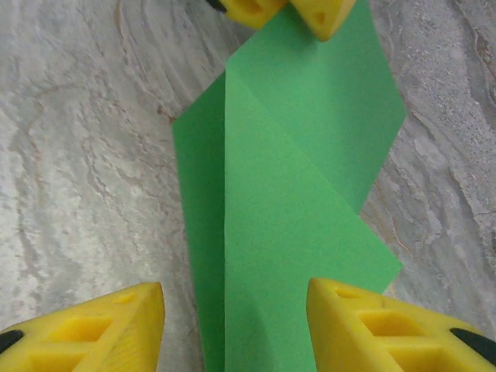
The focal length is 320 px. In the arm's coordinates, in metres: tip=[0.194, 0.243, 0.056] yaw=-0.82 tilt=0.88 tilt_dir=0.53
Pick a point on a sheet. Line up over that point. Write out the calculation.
Sheet: pixel (289, 190)
Spot straight below the gripper: (226, 298)
Offset right in the image ≈ 0.020 m
Offset up in the image ≈ 0.035 m
Image right, in the arm's axes = (cos(yaw), sin(yaw)) = (cos(-0.82), sin(-0.82)) = (0.682, -0.731)
Image up, in the arm's axes = (-sin(yaw), cos(yaw)) = (0.731, 0.682)
Move = offset right × image right + offset up × image up = 0.020 × (0.682, -0.731) + 0.035 × (0.731, 0.682) = (0.039, 0.009) m
Target = tip + move = (0.194, 0.243) + (0.039, 0.009) = (0.233, 0.252) m
Distance to move = √(0.039² + 0.009²) = 0.040 m
Lined up to begin with (within 0.02 m)? 0.040 ≥ 0.02, so no
